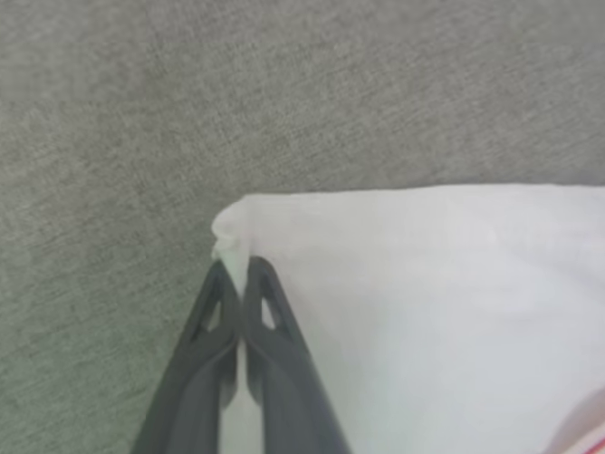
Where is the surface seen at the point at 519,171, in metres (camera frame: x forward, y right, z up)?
(0.131, 0.061, 0.016)

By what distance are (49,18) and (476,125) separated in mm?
119

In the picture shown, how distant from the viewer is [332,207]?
0.396ft

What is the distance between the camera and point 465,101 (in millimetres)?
128

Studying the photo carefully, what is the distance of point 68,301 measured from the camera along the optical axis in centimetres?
10.9

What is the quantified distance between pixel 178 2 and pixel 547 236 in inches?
4.78

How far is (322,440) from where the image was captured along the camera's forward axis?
0.203ft

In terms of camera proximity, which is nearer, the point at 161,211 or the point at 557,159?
the point at 161,211

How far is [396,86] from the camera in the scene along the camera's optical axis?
12.5 centimetres

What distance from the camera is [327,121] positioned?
0.12m

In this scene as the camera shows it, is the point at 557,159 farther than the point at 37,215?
Yes

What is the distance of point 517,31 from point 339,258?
0.08 m

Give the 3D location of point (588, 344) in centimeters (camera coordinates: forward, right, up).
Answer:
(13.5, 8.4, -3.5)

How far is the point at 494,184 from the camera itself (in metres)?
0.13

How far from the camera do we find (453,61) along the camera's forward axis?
0.13 metres

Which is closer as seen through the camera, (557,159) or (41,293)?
(41,293)

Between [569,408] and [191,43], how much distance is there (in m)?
0.15

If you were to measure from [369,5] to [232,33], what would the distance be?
0.04 metres

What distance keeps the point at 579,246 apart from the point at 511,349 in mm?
36

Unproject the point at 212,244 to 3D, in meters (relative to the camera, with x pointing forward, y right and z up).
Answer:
(0.114, -0.023, -0.004)

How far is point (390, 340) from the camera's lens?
0.403 feet
